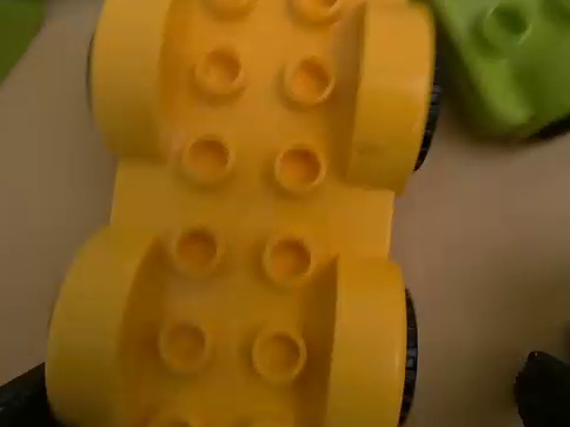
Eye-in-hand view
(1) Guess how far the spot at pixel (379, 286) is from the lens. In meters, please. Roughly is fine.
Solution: 0.07 meters
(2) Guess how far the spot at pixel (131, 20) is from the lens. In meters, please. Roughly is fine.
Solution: 0.07 meters
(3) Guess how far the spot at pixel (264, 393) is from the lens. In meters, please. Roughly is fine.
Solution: 0.08 meters
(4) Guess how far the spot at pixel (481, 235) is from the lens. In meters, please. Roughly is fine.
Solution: 0.11 meters
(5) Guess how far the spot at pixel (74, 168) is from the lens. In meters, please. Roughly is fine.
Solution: 0.11 meters
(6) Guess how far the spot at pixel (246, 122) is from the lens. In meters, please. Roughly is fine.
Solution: 0.08 meters
